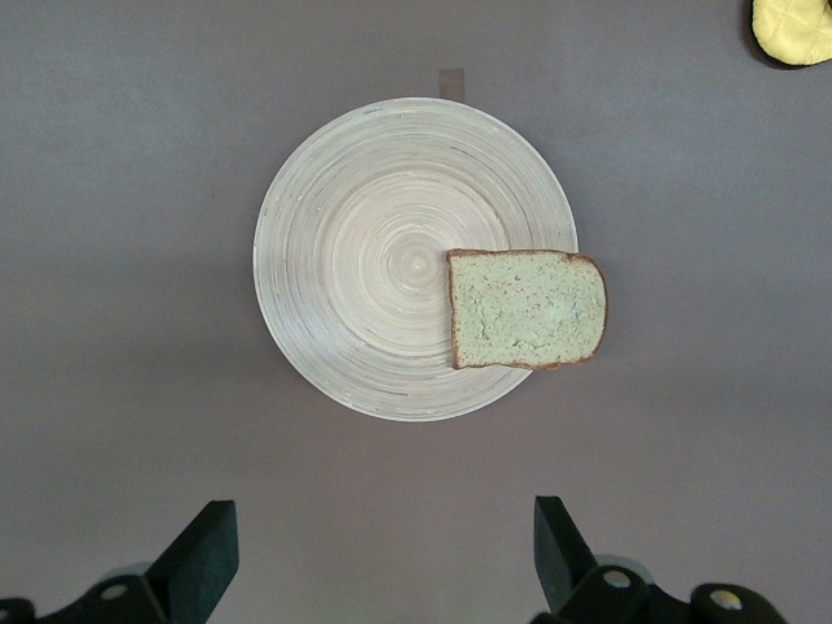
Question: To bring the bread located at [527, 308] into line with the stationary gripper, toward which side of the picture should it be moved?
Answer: left

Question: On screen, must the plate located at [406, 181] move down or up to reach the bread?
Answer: down

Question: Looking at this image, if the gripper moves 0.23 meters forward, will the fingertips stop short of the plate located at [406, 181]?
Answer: yes

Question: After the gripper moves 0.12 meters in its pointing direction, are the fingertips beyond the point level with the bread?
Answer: no

